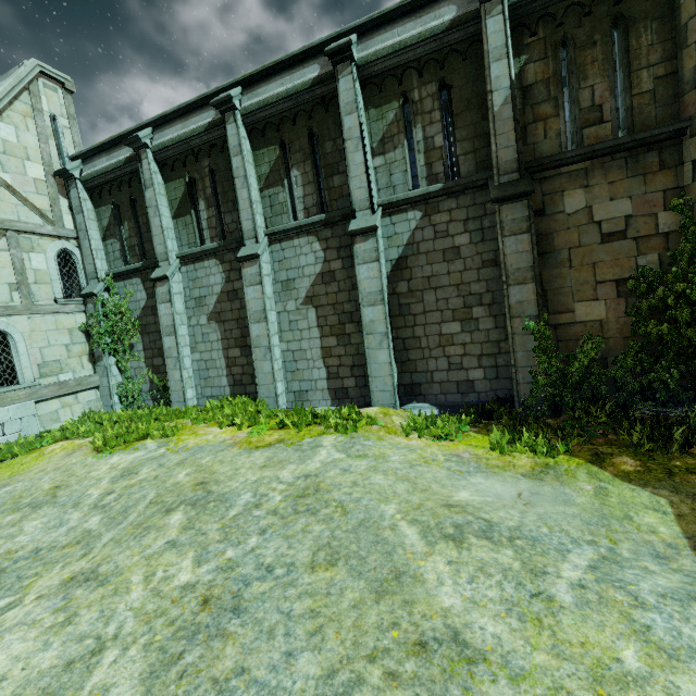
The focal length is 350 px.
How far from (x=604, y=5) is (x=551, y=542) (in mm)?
10655

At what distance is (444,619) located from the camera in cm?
284

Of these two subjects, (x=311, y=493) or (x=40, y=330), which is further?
(x=40, y=330)

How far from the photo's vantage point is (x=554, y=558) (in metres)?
3.44

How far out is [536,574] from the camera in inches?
124

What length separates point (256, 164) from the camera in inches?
426

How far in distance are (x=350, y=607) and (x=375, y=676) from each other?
640 mm

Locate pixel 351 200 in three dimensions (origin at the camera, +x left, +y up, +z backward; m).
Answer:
(-0.10, 4.03, -9.52)

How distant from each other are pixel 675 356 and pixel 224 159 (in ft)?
43.2

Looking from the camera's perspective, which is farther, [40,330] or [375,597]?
[40,330]

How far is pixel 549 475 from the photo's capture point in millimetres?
5484

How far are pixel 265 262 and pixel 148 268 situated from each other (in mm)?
5236

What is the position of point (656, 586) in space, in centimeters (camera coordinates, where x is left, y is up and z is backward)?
(-268, -207, -302)

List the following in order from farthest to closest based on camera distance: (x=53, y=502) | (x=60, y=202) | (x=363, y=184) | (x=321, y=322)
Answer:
(x=60, y=202) > (x=321, y=322) > (x=363, y=184) > (x=53, y=502)

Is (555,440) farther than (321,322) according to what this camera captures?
No

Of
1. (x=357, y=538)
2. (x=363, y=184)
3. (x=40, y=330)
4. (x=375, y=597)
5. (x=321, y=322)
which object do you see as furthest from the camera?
(x=40, y=330)

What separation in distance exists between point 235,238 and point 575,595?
1151 centimetres

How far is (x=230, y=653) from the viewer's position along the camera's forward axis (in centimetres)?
281

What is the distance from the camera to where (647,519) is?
4.22m

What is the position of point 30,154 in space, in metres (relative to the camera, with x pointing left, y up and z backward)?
(11.30, 6.88, -12.41)

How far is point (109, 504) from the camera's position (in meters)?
6.23

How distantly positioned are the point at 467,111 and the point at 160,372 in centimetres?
1282

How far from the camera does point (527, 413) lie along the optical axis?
767 centimetres
